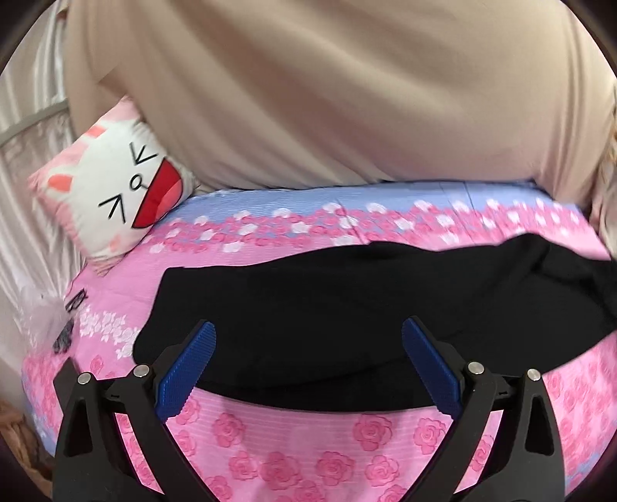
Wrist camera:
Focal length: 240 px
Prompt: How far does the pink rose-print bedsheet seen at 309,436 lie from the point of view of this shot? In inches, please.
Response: 6.9in, roughly.

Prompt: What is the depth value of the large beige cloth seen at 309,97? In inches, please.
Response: The camera is 13.9in from the large beige cloth seen at 309,97.

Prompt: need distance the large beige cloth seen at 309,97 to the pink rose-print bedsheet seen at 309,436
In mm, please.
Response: Straight line: 479mm.

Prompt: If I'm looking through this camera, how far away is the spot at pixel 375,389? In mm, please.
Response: Estimated at 198mm.

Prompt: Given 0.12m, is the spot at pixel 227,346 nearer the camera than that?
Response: No.

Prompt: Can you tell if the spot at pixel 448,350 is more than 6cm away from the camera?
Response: Yes.

